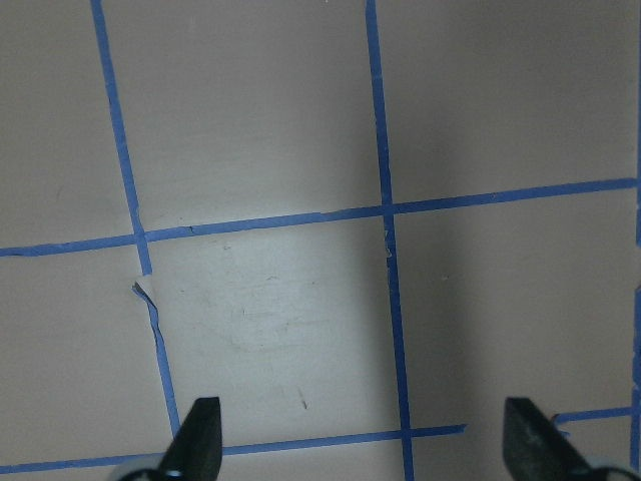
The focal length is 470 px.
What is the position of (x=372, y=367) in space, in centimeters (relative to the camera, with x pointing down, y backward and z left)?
(12.0, -43.9, -4.0)

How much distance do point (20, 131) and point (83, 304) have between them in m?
0.16

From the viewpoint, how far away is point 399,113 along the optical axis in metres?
0.39

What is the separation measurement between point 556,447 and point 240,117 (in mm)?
347

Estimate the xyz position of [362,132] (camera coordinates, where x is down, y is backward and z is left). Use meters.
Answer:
(-0.089, -0.395, -0.028)

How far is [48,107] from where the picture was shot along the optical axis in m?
0.39

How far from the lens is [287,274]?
1.373ft

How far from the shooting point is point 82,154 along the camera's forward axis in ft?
1.30

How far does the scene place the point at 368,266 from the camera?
1.371 feet

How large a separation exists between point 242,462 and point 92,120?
343 mm

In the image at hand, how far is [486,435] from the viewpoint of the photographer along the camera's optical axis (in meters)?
0.46

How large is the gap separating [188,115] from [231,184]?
0.07 metres

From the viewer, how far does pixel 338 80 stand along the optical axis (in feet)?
1.27

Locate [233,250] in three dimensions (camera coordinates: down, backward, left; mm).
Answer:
(10, -413, 84)

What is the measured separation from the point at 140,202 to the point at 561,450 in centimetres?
37.9

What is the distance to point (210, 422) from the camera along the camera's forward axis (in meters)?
0.12

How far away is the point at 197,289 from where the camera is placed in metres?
0.42

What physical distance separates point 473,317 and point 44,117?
41.0 centimetres
